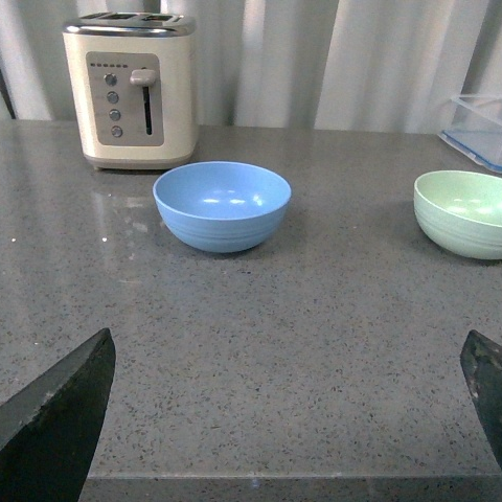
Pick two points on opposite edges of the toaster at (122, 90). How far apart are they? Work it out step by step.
True size ≈ 14.9 cm
Opposite edges: (72, 92), (196, 89)
Size in pixels = √((196 - 72)² + (92 - 89)²) = 124 px
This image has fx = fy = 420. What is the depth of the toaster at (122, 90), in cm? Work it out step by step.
Distance = focal length × true size / size in pixels = 420 × 14.9 / 124 = 50.5 cm
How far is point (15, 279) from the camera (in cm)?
36.5
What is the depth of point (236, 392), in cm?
27.0
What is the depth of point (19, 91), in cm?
73.9
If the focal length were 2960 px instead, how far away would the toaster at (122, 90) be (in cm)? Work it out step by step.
Distance = focal length × true size / size in pixels = 2960 × 14.9 / 124 = 355.7 cm
